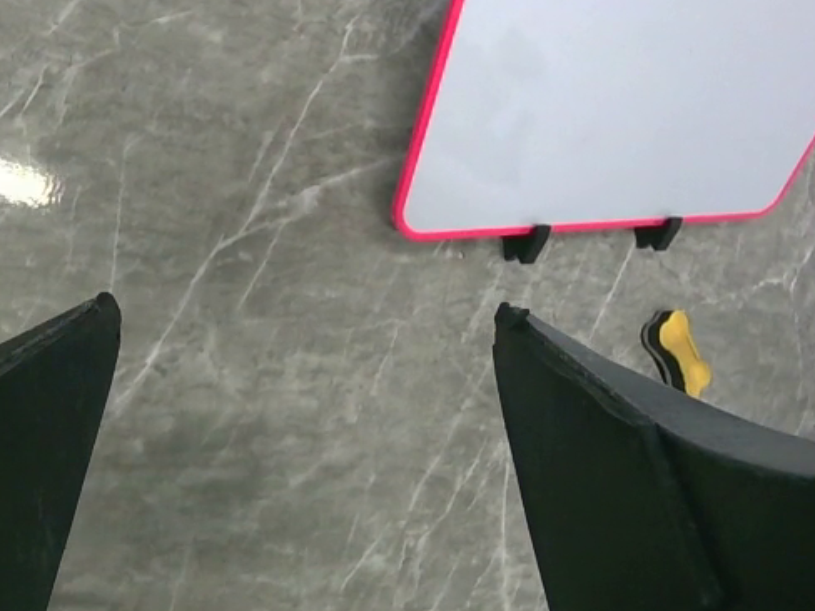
Does aligning the hand with the whiteboard at pixel (653, 42) involve moving right?
A) Yes
B) No

A

How far must you still advance to be level with the whiteboard at pixel (653, 42)?
A) 27.7 centimeters
B) 57.8 centimeters

A

